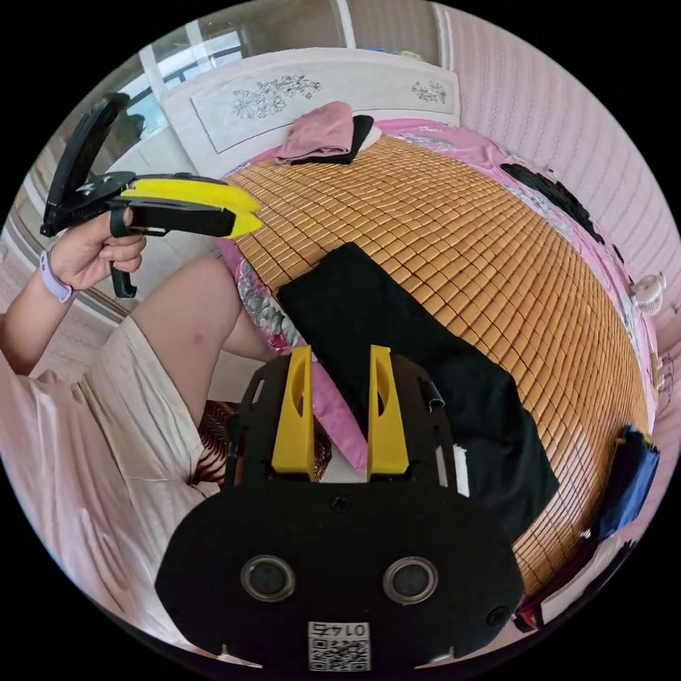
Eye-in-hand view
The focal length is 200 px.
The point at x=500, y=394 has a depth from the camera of 23.1 cm.
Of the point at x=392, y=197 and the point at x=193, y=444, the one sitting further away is the point at x=392, y=197.
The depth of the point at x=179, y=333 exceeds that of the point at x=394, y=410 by 22.1 cm.
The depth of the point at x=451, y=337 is 28.5 cm.
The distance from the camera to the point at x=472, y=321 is 30.4 cm.
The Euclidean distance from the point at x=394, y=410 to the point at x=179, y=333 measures 39.7 cm.
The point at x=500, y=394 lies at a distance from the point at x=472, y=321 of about 13.5 cm.
